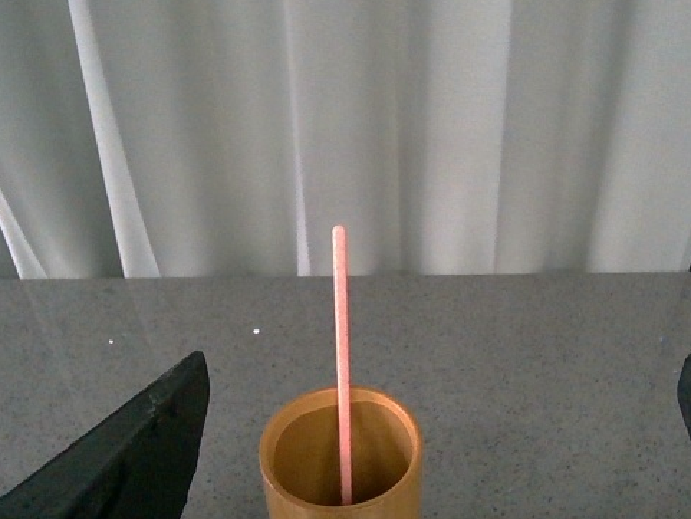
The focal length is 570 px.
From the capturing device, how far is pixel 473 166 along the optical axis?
1.900 feet

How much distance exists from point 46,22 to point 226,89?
0.577ft

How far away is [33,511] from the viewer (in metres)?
0.067

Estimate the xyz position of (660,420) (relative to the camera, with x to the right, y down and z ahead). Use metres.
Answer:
(0.259, 0.133, 0.454)

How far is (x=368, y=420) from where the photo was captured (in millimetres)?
325

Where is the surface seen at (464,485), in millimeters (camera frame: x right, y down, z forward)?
(87, 165, 416)

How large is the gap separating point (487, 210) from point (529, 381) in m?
0.192

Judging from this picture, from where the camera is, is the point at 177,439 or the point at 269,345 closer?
the point at 177,439

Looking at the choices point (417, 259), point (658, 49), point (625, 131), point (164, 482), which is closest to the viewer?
point (164, 482)

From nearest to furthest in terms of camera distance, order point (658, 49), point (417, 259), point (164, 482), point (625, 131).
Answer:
point (164, 482)
point (658, 49)
point (625, 131)
point (417, 259)

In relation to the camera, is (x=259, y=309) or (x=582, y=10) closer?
(x=582, y=10)

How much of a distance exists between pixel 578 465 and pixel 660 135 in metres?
0.342

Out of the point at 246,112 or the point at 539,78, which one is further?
the point at 246,112

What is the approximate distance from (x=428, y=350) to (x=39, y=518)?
49.4 cm

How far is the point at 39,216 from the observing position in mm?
633

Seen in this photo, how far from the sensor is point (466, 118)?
554mm

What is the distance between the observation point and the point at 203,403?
10.2 centimetres

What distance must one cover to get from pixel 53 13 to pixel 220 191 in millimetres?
229

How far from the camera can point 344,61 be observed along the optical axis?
0.526 metres

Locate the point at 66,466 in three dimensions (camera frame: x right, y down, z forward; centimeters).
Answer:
(-3.5, 2.6, 7.4)

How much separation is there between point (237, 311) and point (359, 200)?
174mm

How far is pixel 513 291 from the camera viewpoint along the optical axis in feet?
2.024

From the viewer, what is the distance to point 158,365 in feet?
1.792
